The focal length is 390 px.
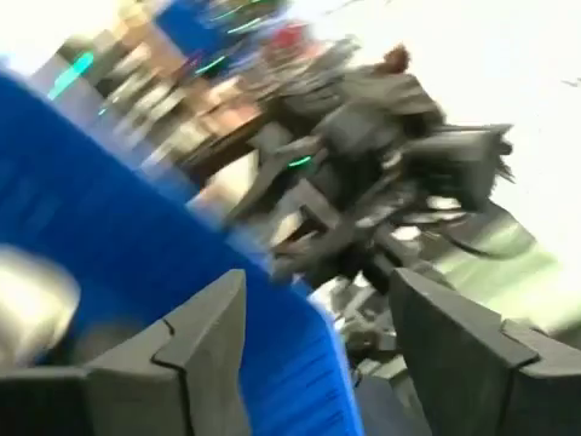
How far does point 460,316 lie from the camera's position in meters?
0.076

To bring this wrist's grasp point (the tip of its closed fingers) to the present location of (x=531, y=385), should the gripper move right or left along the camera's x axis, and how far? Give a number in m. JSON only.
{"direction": "right", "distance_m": 0.024}

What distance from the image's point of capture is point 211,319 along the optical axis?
73 mm

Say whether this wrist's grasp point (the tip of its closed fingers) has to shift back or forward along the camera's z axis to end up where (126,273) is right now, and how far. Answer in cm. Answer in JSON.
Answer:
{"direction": "forward", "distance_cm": 48.9}

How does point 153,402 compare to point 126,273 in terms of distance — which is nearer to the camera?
point 153,402

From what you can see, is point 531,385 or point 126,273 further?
point 126,273

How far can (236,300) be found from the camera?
0.284ft

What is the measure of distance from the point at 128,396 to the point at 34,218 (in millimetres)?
601

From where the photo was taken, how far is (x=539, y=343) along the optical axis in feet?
0.213

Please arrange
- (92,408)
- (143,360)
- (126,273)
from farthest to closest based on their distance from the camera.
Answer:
1. (126,273)
2. (143,360)
3. (92,408)

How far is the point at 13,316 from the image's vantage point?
328 millimetres

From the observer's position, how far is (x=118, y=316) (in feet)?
1.887

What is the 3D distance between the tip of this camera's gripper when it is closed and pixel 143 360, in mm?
60

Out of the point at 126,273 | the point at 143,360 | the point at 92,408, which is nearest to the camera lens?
the point at 92,408

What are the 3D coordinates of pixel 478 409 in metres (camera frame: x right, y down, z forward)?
(0.032, 0.033, 0.067)

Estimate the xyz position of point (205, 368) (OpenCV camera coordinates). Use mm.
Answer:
(-15, 26, 67)

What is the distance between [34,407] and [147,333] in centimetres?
3.3

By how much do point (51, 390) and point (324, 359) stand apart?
570 millimetres

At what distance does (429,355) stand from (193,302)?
0.170 feet

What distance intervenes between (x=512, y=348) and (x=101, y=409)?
0.199ft

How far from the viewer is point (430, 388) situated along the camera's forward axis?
0.084 m

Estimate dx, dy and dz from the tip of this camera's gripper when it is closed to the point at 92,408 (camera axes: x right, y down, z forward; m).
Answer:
(-0.028, -0.003, -0.074)

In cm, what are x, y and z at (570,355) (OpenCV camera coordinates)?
(4.4, 2.2, 6.1)

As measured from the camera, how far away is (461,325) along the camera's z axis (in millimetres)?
72

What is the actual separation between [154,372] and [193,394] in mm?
10

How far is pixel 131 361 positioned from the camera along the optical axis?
5.8 cm
